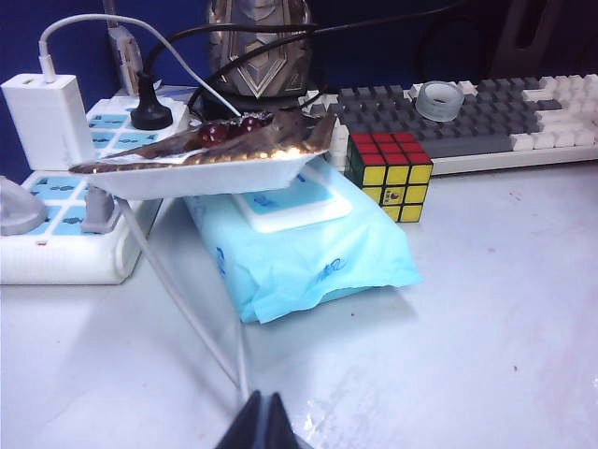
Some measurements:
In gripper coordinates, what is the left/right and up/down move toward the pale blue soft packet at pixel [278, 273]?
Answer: left by 0.8 centimetres, down by 5.9 centimetres
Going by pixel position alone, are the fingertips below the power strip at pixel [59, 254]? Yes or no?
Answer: yes
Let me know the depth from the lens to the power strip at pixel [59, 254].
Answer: roughly 27.2 centimetres
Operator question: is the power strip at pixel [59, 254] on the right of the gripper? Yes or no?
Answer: no
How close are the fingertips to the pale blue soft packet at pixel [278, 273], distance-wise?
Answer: roughly 14.3 centimetres
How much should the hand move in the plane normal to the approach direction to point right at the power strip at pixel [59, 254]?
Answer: left by 15.0 centimetres, down by 6.9 centimetres
